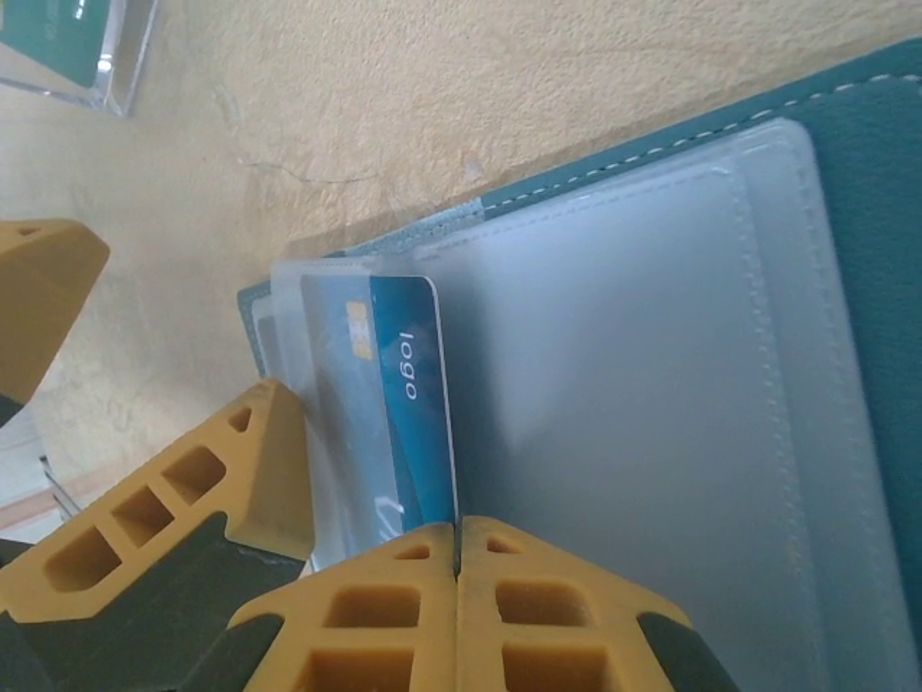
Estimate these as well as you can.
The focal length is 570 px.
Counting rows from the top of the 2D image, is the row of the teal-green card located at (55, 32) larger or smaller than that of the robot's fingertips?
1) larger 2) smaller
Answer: 2
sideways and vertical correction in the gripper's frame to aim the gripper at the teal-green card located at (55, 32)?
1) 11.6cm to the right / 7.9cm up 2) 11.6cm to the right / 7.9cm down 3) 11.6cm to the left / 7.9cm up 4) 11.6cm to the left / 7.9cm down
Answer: 3
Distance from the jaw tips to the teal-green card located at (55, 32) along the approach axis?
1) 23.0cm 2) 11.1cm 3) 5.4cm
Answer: 2
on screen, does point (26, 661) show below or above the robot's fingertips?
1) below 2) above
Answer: 1
